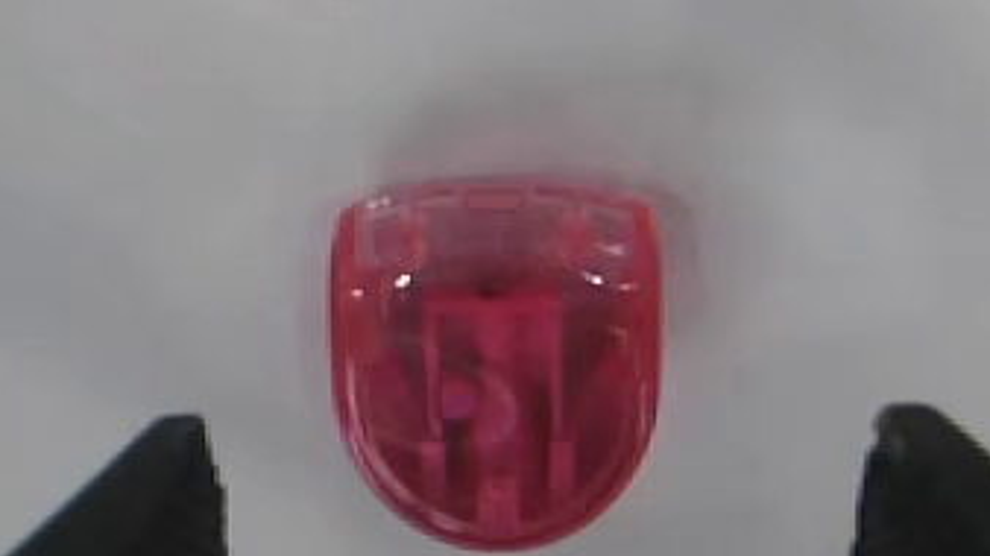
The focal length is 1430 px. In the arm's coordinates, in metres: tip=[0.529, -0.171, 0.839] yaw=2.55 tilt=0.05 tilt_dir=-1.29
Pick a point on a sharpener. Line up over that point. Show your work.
Sharpener: pixel (493, 358)
Where the gripper would land: (536, 254)
Gap right in the image: about -0.005 m
Gap up in the image: about -0.011 m
Image right, in the arm's axes = (cos(yaw), sin(yaw)) = (cos(2.55), sin(2.55)) = (-0.830, 0.558)
Image up, in the arm's axes = (-sin(yaw), cos(yaw)) = (-0.558, -0.830)
Move = gap right * image right + gap up * image up = -0.005 * (-0.830, 0.558) + (-0.011) * (-0.558, -0.830) = (0.010, 0.006) m
New position = tip + move = (0.529, -0.171) + (0.010, 0.006) = (0.539, -0.165) m
Length of the move = sqrt(0.010^2 + 0.006^2) = 0.012 m
Lined up before the move (within 0.02 m)? 0.012 < 0.02, so yes
